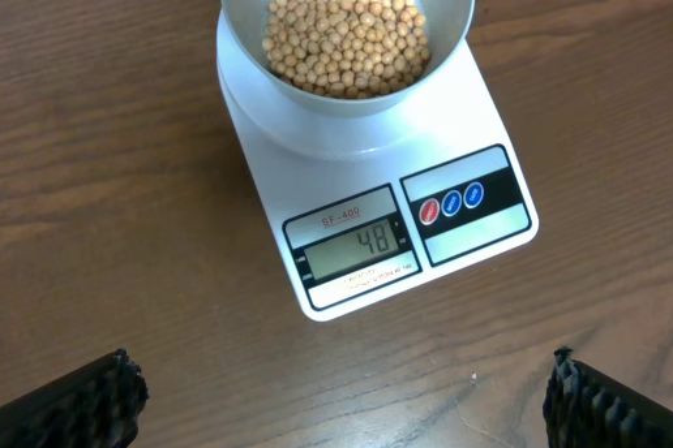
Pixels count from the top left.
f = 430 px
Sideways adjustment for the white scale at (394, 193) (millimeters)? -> Probably 28mm to the right.
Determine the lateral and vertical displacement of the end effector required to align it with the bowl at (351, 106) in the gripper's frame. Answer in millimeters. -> Move 2mm to the right and 40mm up.
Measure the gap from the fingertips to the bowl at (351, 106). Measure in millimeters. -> Estimated at 138mm.
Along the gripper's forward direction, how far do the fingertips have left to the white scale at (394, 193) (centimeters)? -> It's 16.7cm.
